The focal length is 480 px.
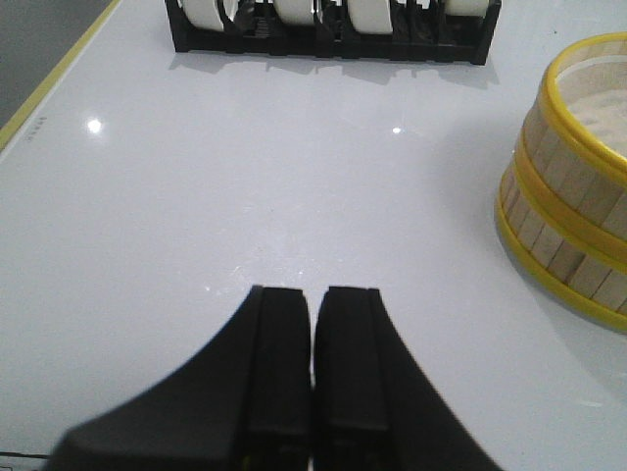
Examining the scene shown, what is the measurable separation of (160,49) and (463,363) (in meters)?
0.533

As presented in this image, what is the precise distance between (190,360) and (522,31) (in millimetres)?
724

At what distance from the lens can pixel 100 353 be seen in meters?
0.339

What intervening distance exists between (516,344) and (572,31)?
0.524 meters

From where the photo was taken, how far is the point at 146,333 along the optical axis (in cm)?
35.0

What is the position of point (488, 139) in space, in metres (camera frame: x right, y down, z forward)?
(0.184, -0.078, 0.509)

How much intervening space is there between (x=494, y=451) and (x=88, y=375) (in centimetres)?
26.8

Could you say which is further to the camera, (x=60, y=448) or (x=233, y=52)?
(x=233, y=52)

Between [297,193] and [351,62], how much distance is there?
25.4 centimetres

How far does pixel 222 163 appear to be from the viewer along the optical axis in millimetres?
475

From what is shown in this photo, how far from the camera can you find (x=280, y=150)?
488 millimetres

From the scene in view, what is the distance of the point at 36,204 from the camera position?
43.9cm

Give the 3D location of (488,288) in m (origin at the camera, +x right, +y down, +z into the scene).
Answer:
(0.137, 0.059, 0.379)

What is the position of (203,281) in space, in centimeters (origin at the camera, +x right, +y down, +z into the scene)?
(-8.8, 5.3, 37.9)

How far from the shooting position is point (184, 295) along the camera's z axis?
37.1cm

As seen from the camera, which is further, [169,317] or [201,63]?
[201,63]

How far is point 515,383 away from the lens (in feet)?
1.075

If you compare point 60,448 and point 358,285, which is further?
point 358,285

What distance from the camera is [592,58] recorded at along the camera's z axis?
1.174 ft

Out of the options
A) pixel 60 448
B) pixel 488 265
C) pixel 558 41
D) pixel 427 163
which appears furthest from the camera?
pixel 558 41

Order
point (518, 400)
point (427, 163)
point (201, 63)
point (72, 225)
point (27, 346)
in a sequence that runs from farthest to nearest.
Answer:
point (201, 63), point (427, 163), point (72, 225), point (27, 346), point (518, 400)

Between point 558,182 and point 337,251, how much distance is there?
0.561 feet

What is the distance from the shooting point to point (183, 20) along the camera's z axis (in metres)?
0.608
